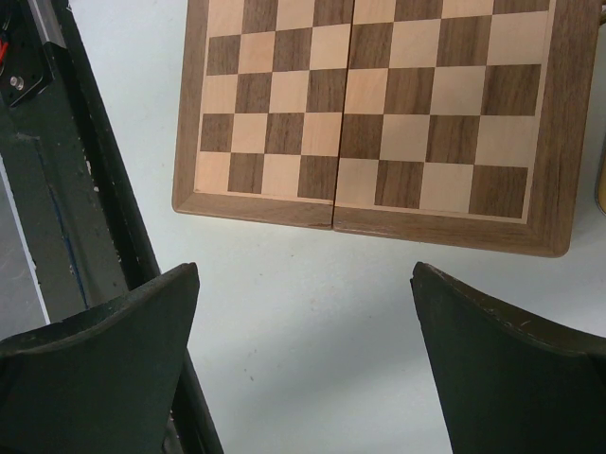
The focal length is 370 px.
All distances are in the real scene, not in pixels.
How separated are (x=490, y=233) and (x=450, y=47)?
11.8 centimetres

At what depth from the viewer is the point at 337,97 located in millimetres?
256

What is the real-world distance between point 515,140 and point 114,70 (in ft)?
1.19

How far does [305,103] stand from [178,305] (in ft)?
0.61

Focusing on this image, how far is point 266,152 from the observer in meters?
0.28

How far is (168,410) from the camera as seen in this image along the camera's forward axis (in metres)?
0.12

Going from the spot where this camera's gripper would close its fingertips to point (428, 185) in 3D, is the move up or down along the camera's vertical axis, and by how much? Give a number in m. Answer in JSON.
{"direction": "up", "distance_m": 0.045}

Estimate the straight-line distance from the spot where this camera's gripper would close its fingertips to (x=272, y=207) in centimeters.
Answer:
13.3

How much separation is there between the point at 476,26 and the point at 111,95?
0.33 m

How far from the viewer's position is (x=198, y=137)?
0.30m

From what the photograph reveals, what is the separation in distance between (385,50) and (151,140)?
0.23 metres

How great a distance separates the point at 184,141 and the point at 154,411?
0.788 feet

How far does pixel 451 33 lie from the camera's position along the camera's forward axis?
229 mm

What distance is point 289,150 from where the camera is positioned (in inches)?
10.62

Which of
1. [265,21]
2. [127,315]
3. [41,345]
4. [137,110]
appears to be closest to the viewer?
[41,345]

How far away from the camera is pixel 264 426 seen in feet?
1.02

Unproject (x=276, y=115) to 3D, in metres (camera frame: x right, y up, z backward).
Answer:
(-0.023, 0.084, -0.273)

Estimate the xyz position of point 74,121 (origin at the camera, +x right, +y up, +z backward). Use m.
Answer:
(-0.241, 0.111, -0.379)

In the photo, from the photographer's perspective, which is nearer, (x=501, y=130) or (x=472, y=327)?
(x=472, y=327)

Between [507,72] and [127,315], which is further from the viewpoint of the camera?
[507,72]

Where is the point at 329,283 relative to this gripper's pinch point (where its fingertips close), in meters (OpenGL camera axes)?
(0.018, -0.025, -0.139)

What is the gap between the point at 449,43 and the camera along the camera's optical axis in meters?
0.23

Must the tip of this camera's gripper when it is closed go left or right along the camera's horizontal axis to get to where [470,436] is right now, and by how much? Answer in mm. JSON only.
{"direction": "right", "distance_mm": 45}

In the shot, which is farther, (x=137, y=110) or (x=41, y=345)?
(x=137, y=110)

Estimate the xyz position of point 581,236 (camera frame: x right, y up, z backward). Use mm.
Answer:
(171, -5, -228)

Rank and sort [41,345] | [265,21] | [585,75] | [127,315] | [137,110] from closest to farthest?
[41,345], [127,315], [585,75], [265,21], [137,110]

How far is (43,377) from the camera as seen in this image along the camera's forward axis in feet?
0.21
